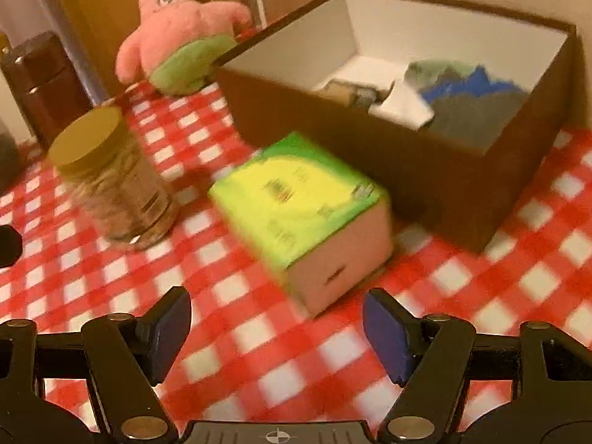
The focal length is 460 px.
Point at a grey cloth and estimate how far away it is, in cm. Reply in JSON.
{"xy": [468, 120], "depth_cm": 40.1}
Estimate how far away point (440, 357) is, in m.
0.077
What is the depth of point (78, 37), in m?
0.732
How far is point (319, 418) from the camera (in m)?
0.301
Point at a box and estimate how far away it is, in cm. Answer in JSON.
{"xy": [313, 218], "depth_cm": 33.5}
